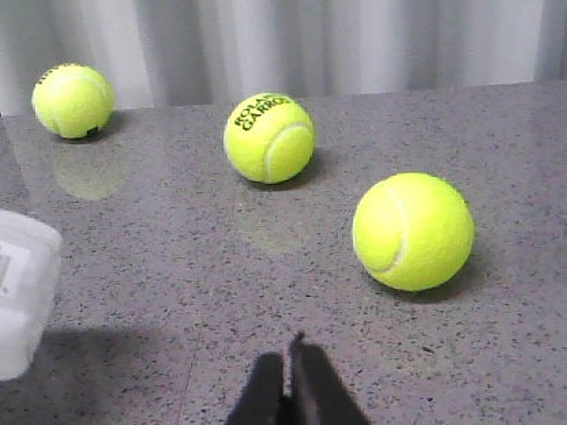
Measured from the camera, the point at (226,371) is 346 mm away.
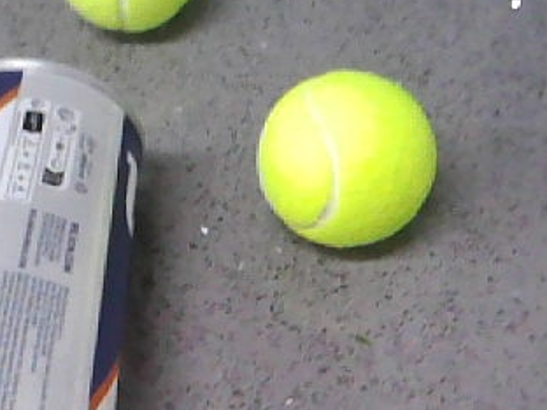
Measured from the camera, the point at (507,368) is 306 mm away.
